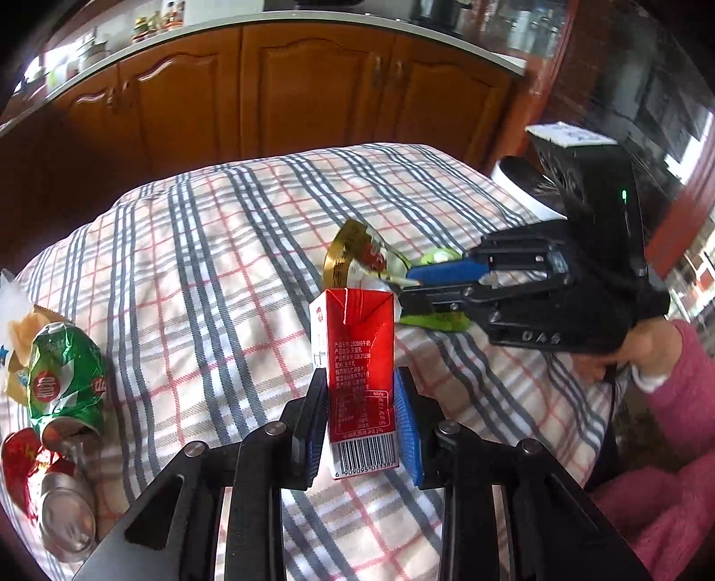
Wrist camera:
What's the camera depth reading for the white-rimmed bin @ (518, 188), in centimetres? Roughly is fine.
37 centimeters
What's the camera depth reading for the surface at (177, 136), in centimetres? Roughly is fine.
62 centimeters
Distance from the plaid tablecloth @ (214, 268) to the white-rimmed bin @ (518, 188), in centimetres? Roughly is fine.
44 centimeters
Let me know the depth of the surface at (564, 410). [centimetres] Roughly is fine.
18 centimeters
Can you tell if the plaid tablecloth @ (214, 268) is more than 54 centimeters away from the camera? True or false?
false
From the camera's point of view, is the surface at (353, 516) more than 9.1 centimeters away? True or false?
true
